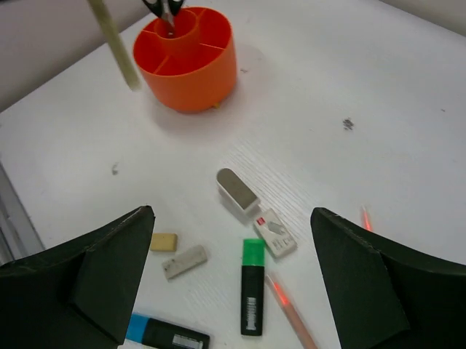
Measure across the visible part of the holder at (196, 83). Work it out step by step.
Actual size ≈ 15.0 cm
Edge pixels: (134, 59), (236, 59)
Size in pixels = 236 - 134 = 102 px
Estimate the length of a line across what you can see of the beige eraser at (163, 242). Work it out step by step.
Actual size ≈ 2.4 cm
Edge pixels: (163, 233), (163, 251)
Size in pixels = 251 - 233 = 18 px
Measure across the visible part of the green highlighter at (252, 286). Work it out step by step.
Actual size ≈ 2.5 cm
Edge pixels: (241, 286), (264, 287)
Size in pixels = sqrt((264 - 241)^2 + (287 - 286)^2) = 23 px
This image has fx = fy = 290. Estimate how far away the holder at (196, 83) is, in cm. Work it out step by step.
Depth = focal length * actual size / size in pixels = 290 * 15.0 / 102 = 42.6 cm
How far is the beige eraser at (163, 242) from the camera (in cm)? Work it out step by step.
Depth = focal length * actual size / size in pixels = 290 * 2.4 / 18 = 38.7 cm
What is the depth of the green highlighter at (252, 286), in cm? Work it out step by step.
Depth = focal length * actual size / size in pixels = 290 * 2.5 / 23 = 31.5 cm
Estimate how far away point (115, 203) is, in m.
0.413
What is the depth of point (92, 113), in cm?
50.3
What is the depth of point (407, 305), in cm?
6.7
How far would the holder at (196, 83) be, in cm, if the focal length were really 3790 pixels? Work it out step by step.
Depth = focal length * actual size / size in pixels = 3790 * 15.0 / 102 = 557.4 cm
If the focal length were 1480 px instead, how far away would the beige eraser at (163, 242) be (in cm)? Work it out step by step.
Depth = focal length * actual size / size in pixels = 1480 * 2.4 / 18 = 197.3 cm
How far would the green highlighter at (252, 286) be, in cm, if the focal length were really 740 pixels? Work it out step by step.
Depth = focal length * actual size / size in pixels = 740 * 2.5 / 23 = 80.4 cm
